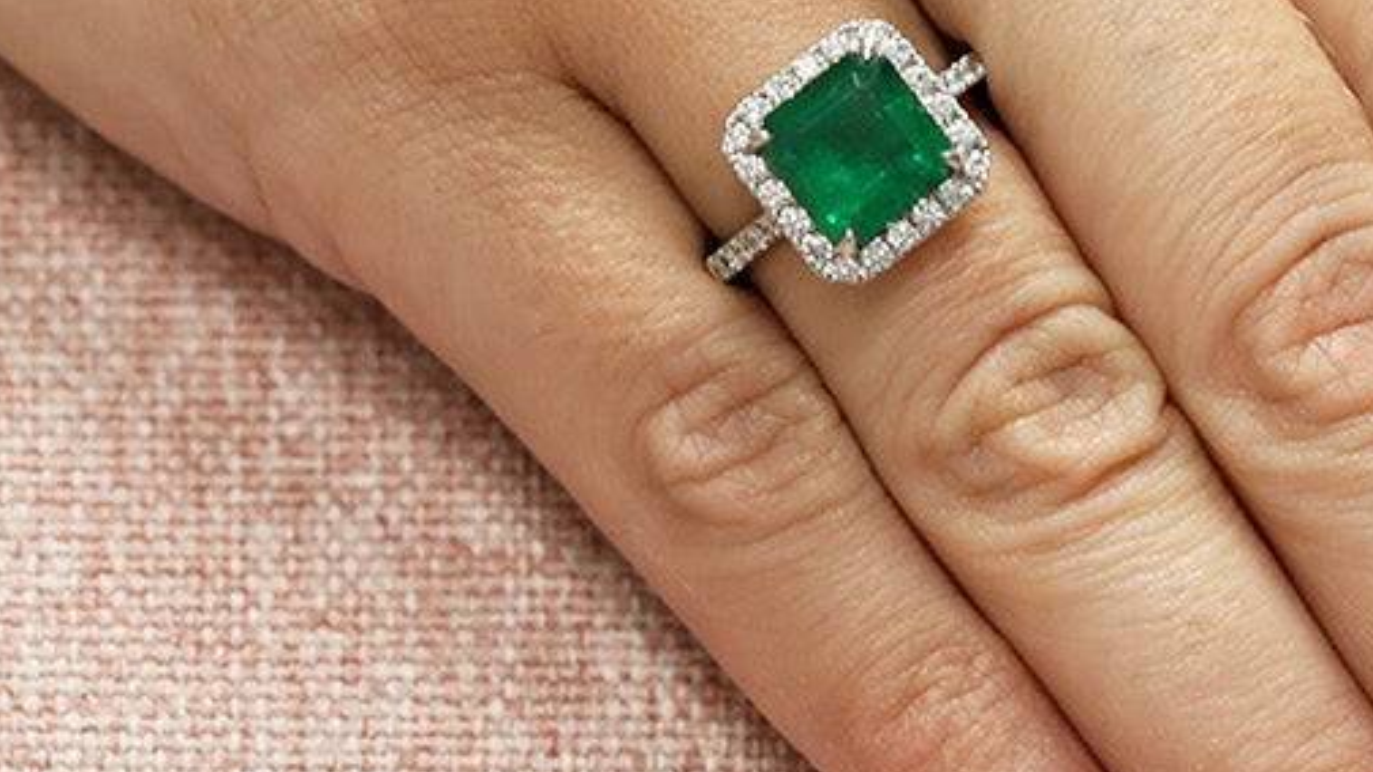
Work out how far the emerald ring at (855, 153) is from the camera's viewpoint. 12.0 in.
